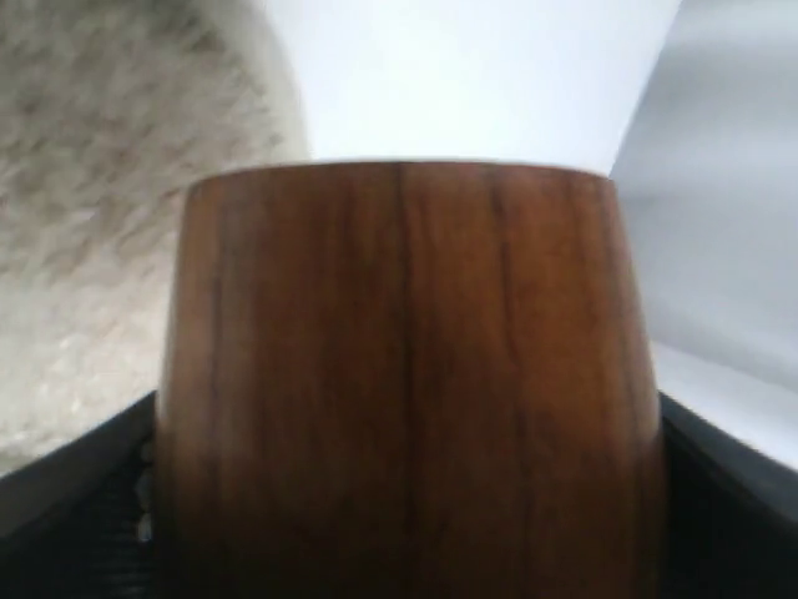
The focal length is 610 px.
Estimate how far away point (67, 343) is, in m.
0.164
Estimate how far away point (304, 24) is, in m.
0.239
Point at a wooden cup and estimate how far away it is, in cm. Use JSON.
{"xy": [408, 408], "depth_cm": 6.9}
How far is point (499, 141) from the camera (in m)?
0.383
